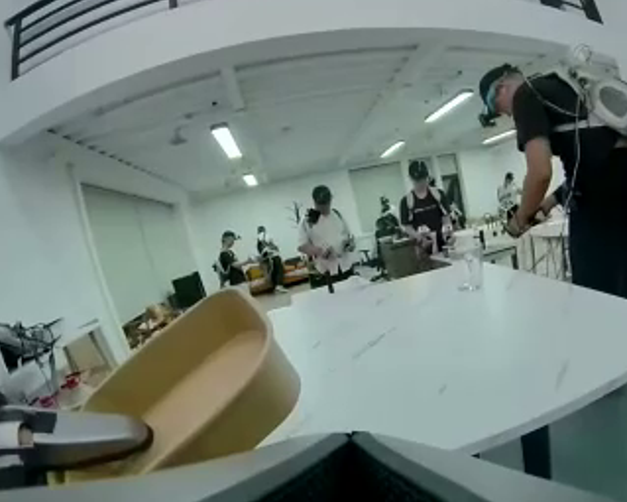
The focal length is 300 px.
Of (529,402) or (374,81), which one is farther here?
(374,81)

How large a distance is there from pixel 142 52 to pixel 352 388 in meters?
2.68

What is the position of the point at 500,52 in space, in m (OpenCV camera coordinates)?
(2.168, -2.525, 2.926)

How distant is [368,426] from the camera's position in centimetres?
28.0

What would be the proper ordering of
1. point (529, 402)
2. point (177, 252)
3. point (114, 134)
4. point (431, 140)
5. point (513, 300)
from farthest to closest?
point (177, 252)
point (431, 140)
point (114, 134)
point (513, 300)
point (529, 402)

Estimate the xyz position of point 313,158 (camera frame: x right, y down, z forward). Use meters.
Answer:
(-0.016, -1.547, 4.956)

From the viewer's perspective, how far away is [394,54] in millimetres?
2957

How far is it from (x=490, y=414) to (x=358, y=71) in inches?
150.34

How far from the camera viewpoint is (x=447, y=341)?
42.2 cm

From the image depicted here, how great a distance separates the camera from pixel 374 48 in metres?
2.81

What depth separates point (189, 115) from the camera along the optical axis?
134.87 inches

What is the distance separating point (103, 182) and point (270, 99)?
2.46 metres

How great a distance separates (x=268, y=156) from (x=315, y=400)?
501.1 cm

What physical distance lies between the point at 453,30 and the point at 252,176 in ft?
12.15

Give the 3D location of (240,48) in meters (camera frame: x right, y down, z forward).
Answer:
(-0.578, -1.544, 2.093)

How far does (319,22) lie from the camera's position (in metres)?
2.07

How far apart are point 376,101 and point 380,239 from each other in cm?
210.6

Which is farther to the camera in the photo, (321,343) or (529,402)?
(321,343)

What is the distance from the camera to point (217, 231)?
17.264 feet

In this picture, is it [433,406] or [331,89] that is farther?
[331,89]

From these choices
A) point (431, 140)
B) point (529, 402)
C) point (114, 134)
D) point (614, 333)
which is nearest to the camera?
point (529, 402)

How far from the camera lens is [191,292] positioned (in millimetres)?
5040

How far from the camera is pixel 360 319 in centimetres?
63.9
